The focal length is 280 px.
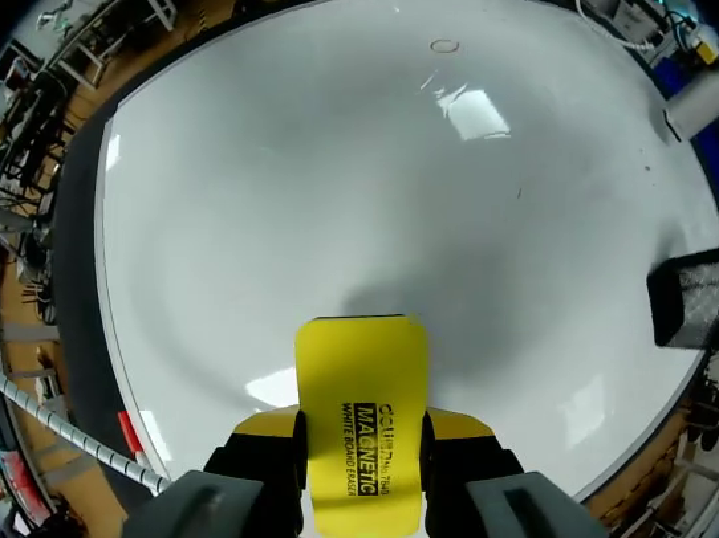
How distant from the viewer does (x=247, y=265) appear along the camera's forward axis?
16.6 cm

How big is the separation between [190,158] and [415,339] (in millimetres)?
214

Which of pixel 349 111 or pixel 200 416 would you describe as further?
pixel 349 111

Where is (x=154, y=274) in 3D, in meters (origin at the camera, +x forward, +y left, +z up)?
(0.168, 0.153, -0.001)

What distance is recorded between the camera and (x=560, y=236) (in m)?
0.161

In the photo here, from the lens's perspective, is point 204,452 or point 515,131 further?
point 515,131

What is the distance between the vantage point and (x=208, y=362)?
0.156 metres

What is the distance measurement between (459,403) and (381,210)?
12.8 centimetres

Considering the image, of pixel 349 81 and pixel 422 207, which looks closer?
pixel 422 207

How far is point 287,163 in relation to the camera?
177 mm

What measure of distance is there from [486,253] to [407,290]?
0.055 m

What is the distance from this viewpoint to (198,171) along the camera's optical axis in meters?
0.180

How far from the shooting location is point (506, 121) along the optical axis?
6.97 inches

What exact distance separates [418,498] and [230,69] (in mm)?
346

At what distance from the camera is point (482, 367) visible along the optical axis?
0.491 feet

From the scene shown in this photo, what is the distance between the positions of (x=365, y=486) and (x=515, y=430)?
0.120m

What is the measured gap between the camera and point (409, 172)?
17.2cm

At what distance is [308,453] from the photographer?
84mm

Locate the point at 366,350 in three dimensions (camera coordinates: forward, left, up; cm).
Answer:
(9.1, -0.2, -2.7)

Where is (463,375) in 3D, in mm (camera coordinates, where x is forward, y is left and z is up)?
(150, -62, -63)

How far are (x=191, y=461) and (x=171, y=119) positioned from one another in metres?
0.295
